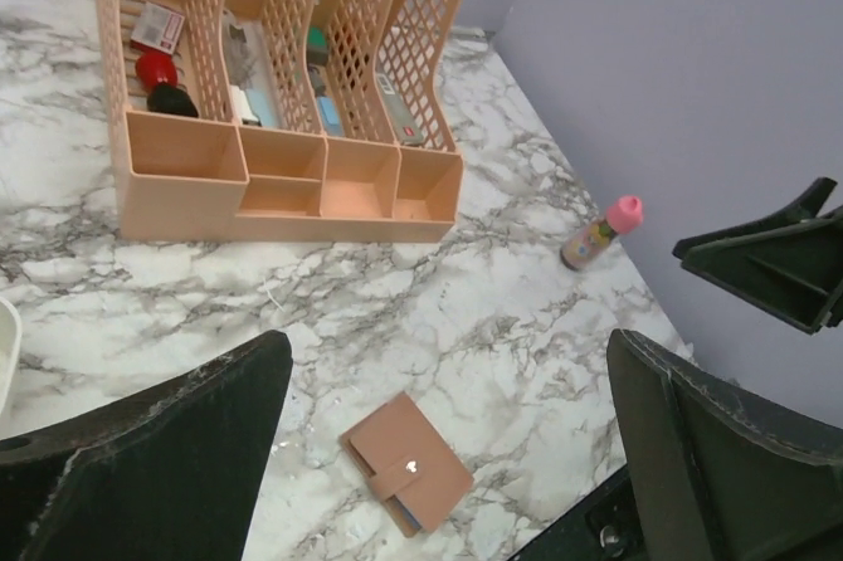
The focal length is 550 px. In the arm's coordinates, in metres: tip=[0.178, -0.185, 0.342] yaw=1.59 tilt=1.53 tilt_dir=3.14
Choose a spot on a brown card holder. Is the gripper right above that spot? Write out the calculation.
Brown card holder: at (419, 479)
Going straight down, the gripper lands at: (212, 548)
Offset right in the picture: about 0.147 m
Offset up in the picture: about 0.064 m
Picture right, in the arm's axes = (cos(yaw), sin(yaw)) = (cos(1.59), sin(1.59)) = (-0.019, 1.000)
Picture up, in the arm's axes = (-sin(yaw), cos(yaw)) = (-1.000, -0.019)
Move = offset right * picture right + offset up * picture up = 0.147 * (-0.019, 1.000) + 0.064 * (-1.000, -0.019) = (-0.067, 0.146) m
Goal = tip + move = (0.178, -0.185) + (-0.067, 0.146) = (0.111, -0.039) m
Distance to move = sqrt((-0.067)^2 + 0.146^2) = 0.161 m
Lined up (within 0.02 m)? 0.161 >= 0.02, so no
